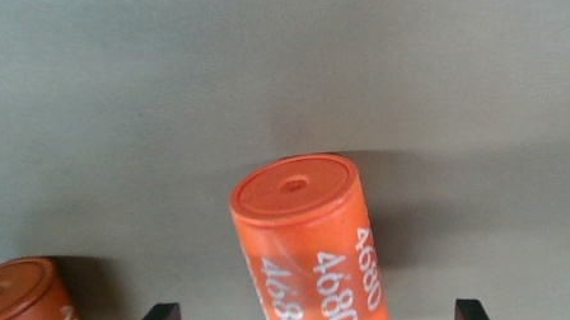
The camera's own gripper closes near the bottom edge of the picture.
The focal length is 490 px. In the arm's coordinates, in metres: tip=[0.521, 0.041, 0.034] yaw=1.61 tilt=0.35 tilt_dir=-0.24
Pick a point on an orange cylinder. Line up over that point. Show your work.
Orange cylinder: at (312, 273)
Where the gripper would land: (322, 303)
Offset right in the picture ≈ -0.004 m
Offset up in the picture ≈ 0.012 m
Picture right, in the arm's axes = (cos(yaw), sin(yaw)) = (cos(1.61), sin(1.61)) = (-0.039, 0.999)
Picture up, in the arm's axes = (-sin(yaw), cos(yaw)) = (-0.999, -0.039)
Move = offset right × picture right + offset up × picture up = -0.004 × (-0.039, 0.999) + 0.012 × (-0.999, -0.039) = (-0.012, -0.004) m
Target = tip + move = (0.521, 0.041) + (-0.012, -0.004) = (0.509, 0.037) m
Distance to move = √((-0.012)² + (-0.004)²) = 0.013 m
Lined up before moving (within 0.02 m)? 0.013 < 0.02, so yes
